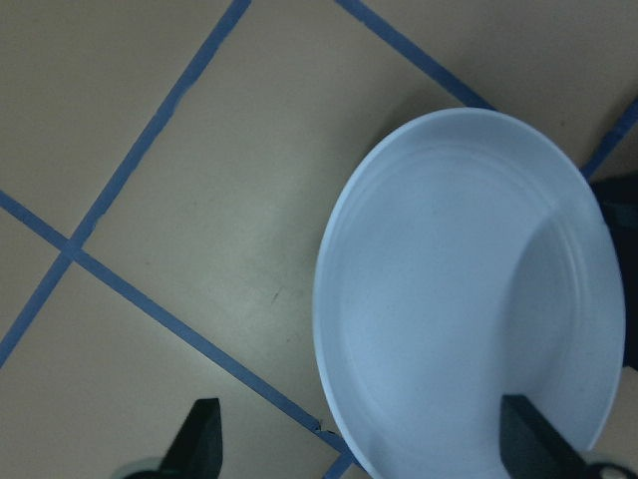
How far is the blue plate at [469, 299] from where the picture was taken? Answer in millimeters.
Close to 292 mm.

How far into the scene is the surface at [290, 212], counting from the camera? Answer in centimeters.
Estimated at 30.5 cm.

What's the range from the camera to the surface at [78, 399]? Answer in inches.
It's 12.8 in away.

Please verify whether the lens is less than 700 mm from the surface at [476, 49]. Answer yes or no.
yes

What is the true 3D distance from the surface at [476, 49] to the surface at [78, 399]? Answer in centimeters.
roughly 35.7 cm

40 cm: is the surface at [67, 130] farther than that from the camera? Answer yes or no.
no

